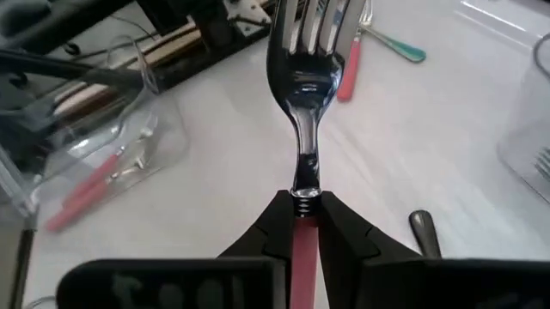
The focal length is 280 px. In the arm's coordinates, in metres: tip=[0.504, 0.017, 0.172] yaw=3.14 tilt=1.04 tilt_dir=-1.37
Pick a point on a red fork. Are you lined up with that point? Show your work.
Red fork: at (302, 112)
Spot straight below the gripper: (305, 203)
Gap right in the picture: about 0.007 m
Gap up in the picture: about 0.024 m
Picture right, in the arm's axes = (cos(yaw), sin(yaw)) = (cos(3.14), sin(3.14)) = (-1.000, 0.002)
Picture up, in the arm's axes = (-sin(yaw), cos(yaw)) = (-0.002, -1.000)
Move = gap right * picture right + gap up * picture up = 0.007 * (-1.000, 0.002) + 0.024 * (-0.002, -1.000) = (-0.007, -0.024) m
New position = tip + move = (0.504, 0.017) + (-0.007, -0.024) = (0.497, -0.007) m
Length of the move = sqrt((-0.007)^2 + (-0.024)^2) = 0.025 m
Lined up (within 0.02 m)? 0.025 >= 0.02, so no
